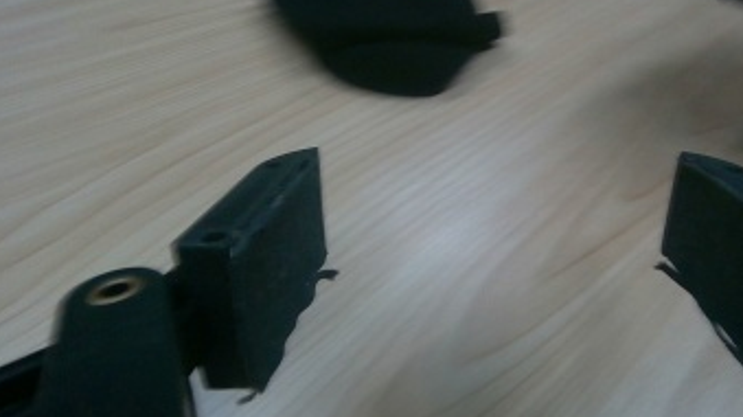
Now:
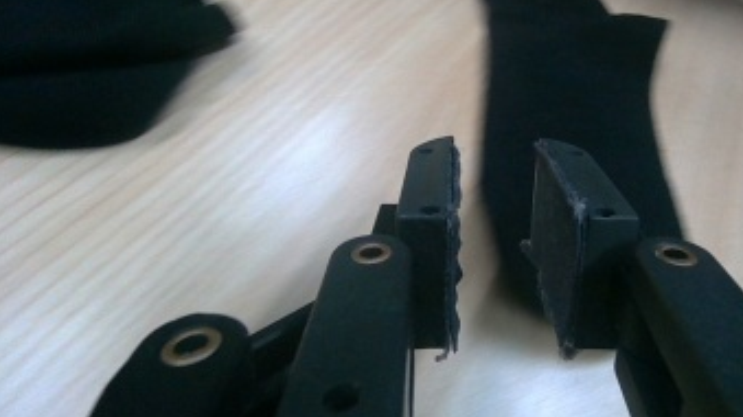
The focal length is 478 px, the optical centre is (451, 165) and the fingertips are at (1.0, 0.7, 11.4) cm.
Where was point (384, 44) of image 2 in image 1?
[610, 56]
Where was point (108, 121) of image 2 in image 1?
[423, 78]
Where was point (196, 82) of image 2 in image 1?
[471, 67]
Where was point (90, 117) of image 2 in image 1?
[414, 73]
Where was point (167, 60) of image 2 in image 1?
[459, 45]
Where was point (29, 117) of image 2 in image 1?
[380, 68]
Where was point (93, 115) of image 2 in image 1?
[416, 72]
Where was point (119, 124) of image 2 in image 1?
[429, 81]
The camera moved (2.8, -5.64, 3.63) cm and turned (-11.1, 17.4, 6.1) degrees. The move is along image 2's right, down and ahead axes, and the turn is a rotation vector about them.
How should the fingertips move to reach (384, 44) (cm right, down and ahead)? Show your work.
Same point in image 1: (610, 56)
Lens distortion: small
Without the rotation = (610, 56) rotated by (11.1, -17.4, -6.1) degrees = (447, -49)
Disparity in y = -49 - 44 = -93 px
Pixels from centre = -49 - 165 = -214 px
Depth = (focal length * move down - pixels from centre * move ahead) / disparity = (478 * (-5.64) - (-214) * 3.63) / (-93) = (-2695.92 - (-776.82)) / (-93) = -1919.1 / (-93) = 20.6 cm
Right of the camera = (x - centre x) * depth / focal length = (384 - 451) * 20.6 / 478 = -2.9 cm
Down from the camera = (y - centre y) * depth / focal length = (44 - 165) * 20.6 / 478 = -5.2 cm
Offset = (right, down, depth) - fingertips = (-2.9, -5.2, 20.6) - (1.0, 0.7, 11.4) = (-3.9, -5.9, 9.2) cm
Between the fingers? no
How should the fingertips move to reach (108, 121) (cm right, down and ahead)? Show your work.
Same point in image 1: (423, 78)
Lens distortion: small
Without the rotation = (423, 78) rotated by (11.1, -17.4, -6.1) degrees = (247, -21)
Disparity in y = -21 - 121 = -142 px
Pixels from centre = -21 - 165 = -186 px
Depth = (focal length * move down - pixels from centre * move ahead) / disparity = (478 * (-5.64) - (-186) * 3.63) / (-142) = (-2695.92 - (-675.18)) / (-142) = -2020.74 / (-142) = 14.2 cm
Right of the camera = (x - centre x) * depth / focal length = (108 - 451) * 14.2 / 478 = -10.2 cm
Down from the camera = (y - centre y) * depth / focal length = (121 - 165) * 14.2 / 478 = -1.3 cm
Offset = (right, down, depth) - fingertips = (-10.2, -1.3, 14.2) - (1.0, 0.7, 11.4) = (-11.2, -2.0, 2.8) cm
Between the fingers? no
